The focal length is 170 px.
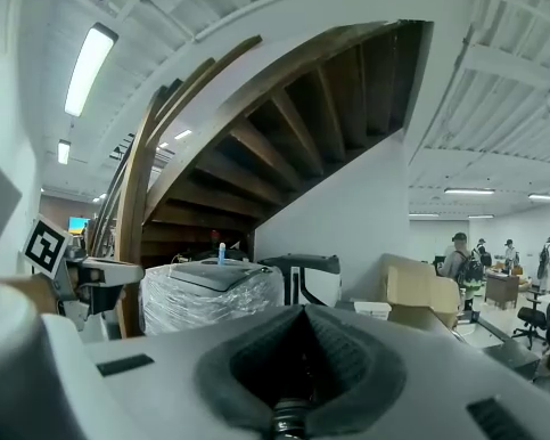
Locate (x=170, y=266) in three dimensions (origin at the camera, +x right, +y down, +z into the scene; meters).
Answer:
(-0.489, 0.209, 0.744)

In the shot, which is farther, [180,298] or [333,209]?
[333,209]

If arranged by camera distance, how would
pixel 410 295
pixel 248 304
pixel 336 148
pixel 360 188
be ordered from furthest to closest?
pixel 360 188, pixel 336 148, pixel 410 295, pixel 248 304

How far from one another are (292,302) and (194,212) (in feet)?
3.544

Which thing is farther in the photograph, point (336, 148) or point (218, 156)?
point (336, 148)

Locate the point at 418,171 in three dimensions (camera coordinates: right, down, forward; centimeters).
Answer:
(254.7, -90.3, 238.3)

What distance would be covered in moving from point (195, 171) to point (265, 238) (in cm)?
116.6

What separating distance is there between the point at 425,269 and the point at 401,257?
0.852ft

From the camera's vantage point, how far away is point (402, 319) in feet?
2.093

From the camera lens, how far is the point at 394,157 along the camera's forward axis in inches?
58.17

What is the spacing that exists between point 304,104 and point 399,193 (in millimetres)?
1272

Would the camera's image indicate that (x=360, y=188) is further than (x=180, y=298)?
Yes

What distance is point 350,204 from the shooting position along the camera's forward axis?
1634 mm

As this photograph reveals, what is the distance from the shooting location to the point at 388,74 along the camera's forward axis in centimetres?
78.4

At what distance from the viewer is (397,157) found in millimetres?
1466

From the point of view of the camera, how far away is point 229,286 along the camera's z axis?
0.618 metres

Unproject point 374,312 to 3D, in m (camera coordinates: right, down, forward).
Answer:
(0.418, 0.411, 0.613)

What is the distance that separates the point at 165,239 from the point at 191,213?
1.069 ft

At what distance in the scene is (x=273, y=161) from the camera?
1239 millimetres

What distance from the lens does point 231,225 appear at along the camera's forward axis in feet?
6.018

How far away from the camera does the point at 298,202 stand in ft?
6.151

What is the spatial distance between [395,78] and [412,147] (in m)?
0.942

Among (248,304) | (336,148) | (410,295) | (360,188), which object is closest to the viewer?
(248,304)
